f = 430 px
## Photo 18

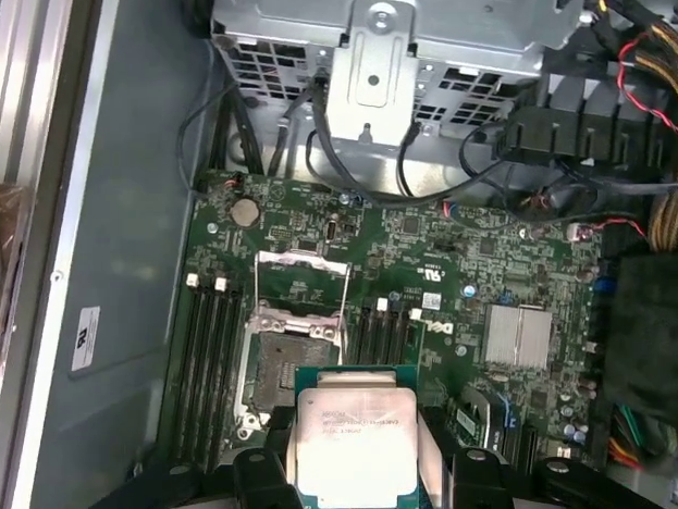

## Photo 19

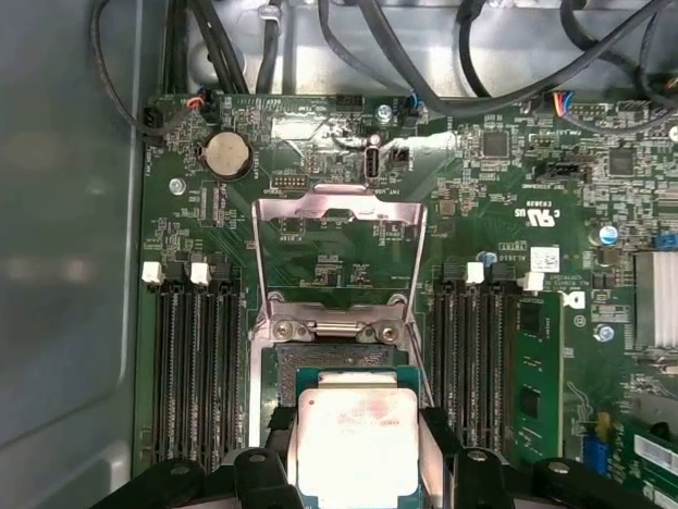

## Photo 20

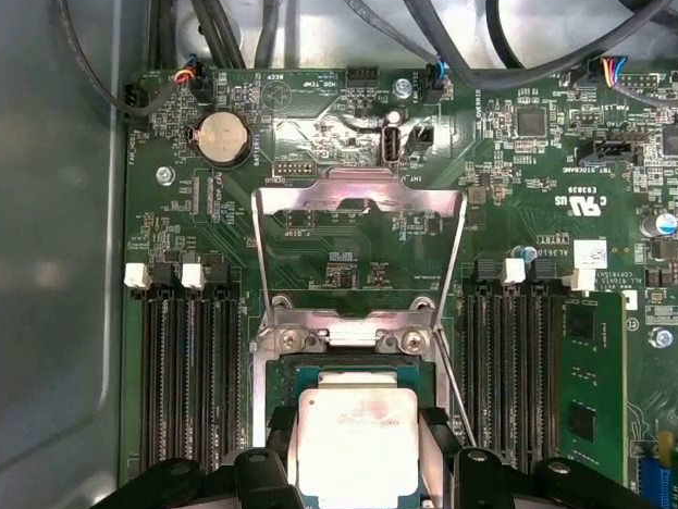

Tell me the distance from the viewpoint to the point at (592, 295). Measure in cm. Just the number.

14.6

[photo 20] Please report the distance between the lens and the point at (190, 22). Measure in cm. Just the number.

19.1

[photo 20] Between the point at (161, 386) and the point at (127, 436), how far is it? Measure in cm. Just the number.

2.3

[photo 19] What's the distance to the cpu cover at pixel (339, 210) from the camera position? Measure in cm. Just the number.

19.5

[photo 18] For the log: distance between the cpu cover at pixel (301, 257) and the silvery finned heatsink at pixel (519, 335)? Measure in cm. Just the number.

16.6

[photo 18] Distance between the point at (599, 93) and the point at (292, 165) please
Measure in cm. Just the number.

20.9

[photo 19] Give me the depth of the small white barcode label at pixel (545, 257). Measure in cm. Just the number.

19.6

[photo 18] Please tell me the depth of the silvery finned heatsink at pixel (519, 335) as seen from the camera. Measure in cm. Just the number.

30.7

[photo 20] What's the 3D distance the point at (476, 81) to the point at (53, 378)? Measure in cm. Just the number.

17.4

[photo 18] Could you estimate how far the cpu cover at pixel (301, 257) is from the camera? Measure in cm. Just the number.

31.9

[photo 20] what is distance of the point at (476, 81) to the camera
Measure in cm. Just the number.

15.8

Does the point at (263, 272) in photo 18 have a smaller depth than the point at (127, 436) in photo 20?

Nope

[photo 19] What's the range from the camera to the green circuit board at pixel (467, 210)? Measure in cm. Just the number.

19.7

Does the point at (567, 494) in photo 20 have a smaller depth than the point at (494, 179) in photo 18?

Yep

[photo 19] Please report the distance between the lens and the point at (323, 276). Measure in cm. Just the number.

19.6

